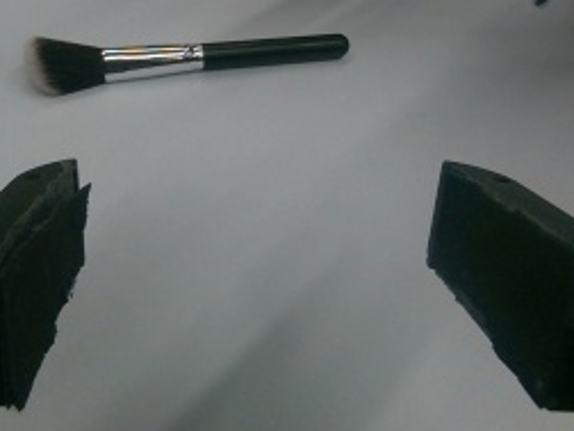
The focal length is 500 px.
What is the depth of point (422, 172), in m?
0.209
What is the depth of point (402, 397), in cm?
15.4
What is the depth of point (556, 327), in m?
0.068
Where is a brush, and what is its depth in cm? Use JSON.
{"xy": [71, 67], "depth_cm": 21.7}
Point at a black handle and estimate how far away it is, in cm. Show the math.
Position in the image: (265, 51)
Edges: (203, 57), (346, 46)
Size in pixels = sqrt((346 - 203)**2 + (57 - 46)**2) = 143 px
Actual size ~ 7.1 cm
Distance = focal length * actual size / size in pixels = 500 * 7.1 / 143 = 24.8 cm
